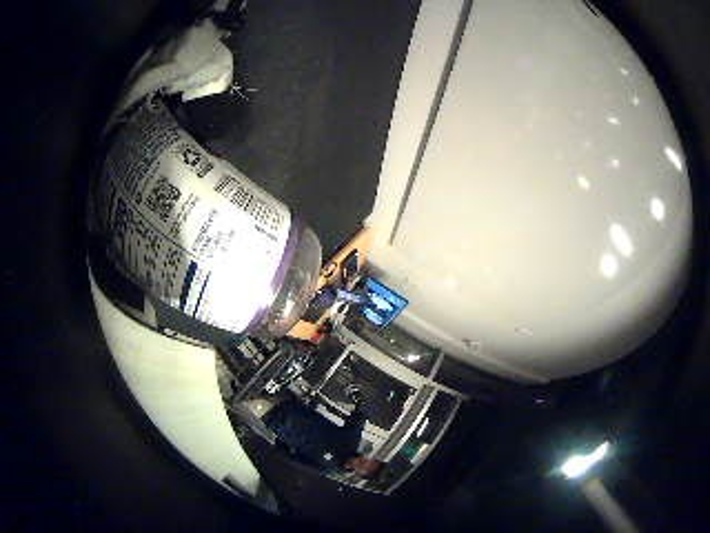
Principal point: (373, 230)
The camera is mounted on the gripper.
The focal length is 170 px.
<question>Find which of the point at column 367, row 323 and the point at column 278, row 167 lies farther from the camera.
(A) the point at column 278, row 167 (B) the point at column 367, row 323</question>
<answer>B</answer>
<question>Depth to the point at column 382, row 87, please.
(A) 0.46m (B) 0.98m</question>
<answer>A</answer>
<question>Under 0.75m from the camera, the point at column 447, row 345?
(A) Yes (B) No</question>
<answer>B</answer>
<question>Please tell me the depth of the point at column 473, row 118 as seen from the camera.
(A) 0.71m (B) 0.32m (C) 0.48m (D) 1.07m</question>
<answer>C</answer>
